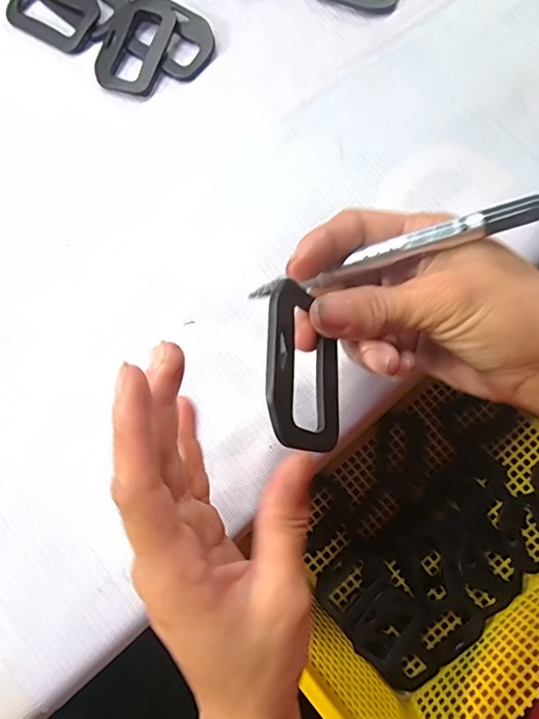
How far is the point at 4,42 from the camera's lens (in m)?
0.315

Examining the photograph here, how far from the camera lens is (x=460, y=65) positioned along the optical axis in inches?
11.96

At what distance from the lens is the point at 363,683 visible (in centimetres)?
35.8

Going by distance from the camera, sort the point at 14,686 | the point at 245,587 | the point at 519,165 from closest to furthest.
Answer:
the point at 245,587
the point at 14,686
the point at 519,165

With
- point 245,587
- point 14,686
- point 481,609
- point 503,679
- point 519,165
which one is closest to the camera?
point 245,587

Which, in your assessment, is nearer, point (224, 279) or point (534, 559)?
point (224, 279)

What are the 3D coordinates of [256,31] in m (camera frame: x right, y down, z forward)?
(-0.008, -0.212, 0.311)

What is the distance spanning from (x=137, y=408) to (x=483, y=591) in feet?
1.210

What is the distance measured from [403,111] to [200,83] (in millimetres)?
129

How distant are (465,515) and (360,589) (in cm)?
11.0

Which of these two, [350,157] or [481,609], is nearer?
[350,157]

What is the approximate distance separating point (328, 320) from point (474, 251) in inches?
2.61

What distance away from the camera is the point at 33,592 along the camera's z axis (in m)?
0.244

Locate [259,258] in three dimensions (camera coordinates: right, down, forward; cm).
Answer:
(-0.6, -5.9, 27.9)

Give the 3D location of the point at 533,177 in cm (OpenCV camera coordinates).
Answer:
(15.8, -10.9, 28.4)

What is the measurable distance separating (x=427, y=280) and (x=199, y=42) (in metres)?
0.235

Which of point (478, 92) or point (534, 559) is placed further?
point (534, 559)

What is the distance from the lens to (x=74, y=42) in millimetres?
309

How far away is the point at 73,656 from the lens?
0.242 metres

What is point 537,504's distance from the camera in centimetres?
40.7

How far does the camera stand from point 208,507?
21.5 centimetres

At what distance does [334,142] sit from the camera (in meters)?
0.292

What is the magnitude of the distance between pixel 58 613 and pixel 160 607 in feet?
0.377
